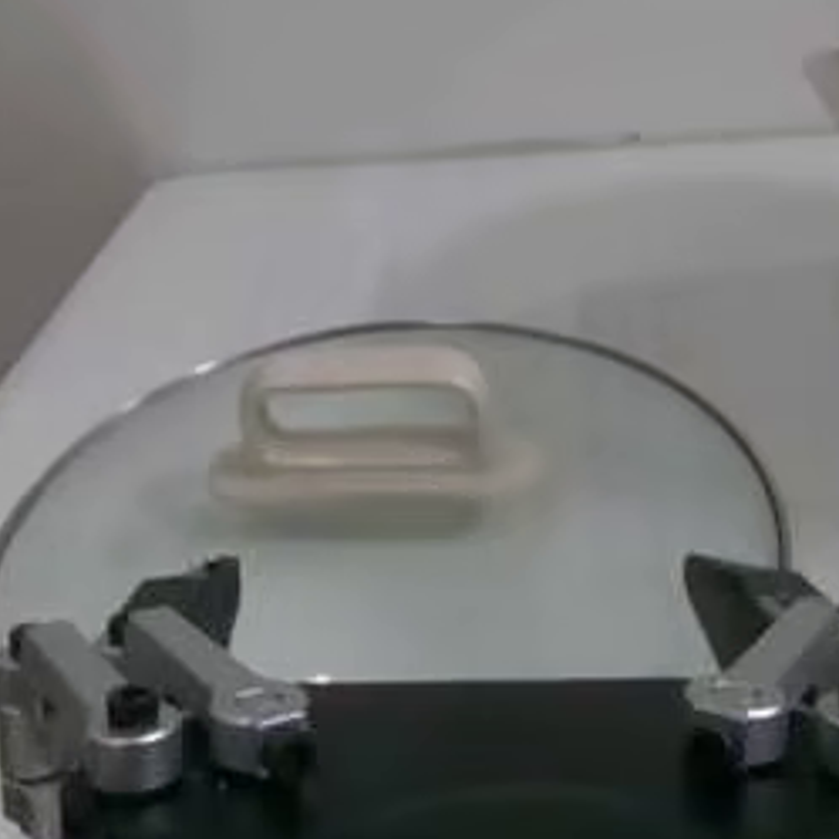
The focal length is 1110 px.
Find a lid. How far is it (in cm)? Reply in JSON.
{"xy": [459, 486], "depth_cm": 37.8}
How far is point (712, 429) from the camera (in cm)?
43.6
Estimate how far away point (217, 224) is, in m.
0.672
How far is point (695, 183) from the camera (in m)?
0.657
